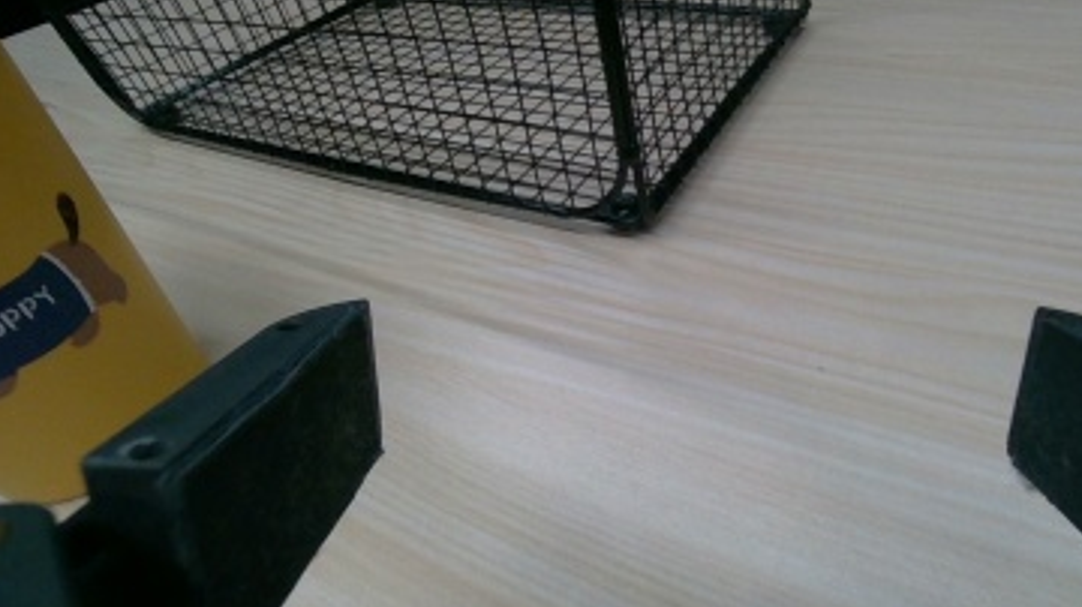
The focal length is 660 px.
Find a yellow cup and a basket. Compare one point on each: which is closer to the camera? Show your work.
Yellow cup: at (94, 350), depth ≈ 16.5 cm
Basket: at (494, 58), depth ≈ 37.0 cm
Depths: 16.5 < 37.0
Answer: yellow cup
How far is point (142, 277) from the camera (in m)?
0.182
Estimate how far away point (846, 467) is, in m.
0.164
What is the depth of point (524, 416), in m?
0.186
